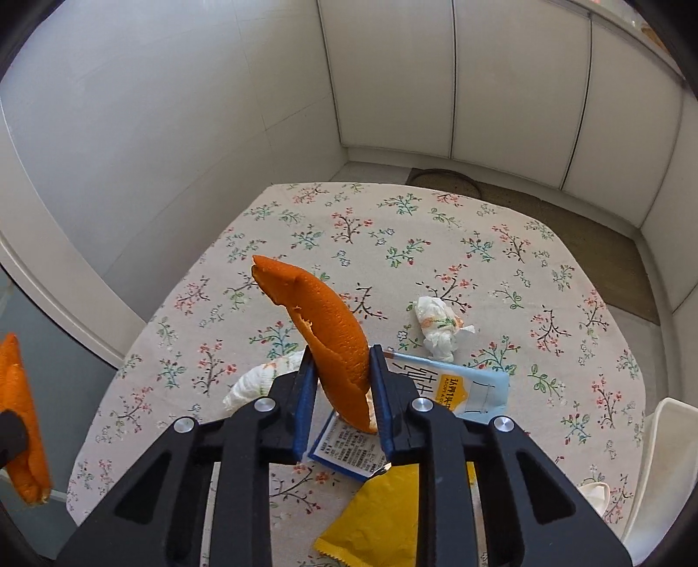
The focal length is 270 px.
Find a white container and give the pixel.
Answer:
[663,462]

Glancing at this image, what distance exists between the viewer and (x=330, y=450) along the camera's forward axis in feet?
0.55

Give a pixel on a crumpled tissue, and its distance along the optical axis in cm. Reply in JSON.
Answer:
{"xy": [439, 325], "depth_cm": 20.6}

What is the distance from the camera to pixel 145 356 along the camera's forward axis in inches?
9.62

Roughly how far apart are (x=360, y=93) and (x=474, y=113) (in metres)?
0.36

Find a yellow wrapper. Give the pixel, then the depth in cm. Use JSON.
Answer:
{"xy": [384, 515], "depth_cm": 13.2}

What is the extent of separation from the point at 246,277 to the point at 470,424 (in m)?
0.28

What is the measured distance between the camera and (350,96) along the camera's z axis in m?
0.71

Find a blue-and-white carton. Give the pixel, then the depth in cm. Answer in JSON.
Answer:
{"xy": [471, 388], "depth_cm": 15.9}

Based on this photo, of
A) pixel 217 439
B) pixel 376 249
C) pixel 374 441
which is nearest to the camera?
pixel 217 439

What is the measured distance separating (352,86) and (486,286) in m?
0.79

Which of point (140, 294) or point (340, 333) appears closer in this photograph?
point (340, 333)

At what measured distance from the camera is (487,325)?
22.1 centimetres

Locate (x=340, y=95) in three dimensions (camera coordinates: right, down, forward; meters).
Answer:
(-0.013, -0.638, 0.725)

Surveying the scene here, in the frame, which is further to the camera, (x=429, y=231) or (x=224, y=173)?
(x=224, y=173)

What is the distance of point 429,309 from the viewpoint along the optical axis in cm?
21.5

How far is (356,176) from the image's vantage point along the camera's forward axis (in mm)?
901

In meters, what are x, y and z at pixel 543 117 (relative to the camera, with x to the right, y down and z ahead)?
(0.569, -0.486, 0.486)

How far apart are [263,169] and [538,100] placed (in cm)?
78.2

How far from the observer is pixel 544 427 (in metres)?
0.16

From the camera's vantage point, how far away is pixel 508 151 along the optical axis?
2.078ft
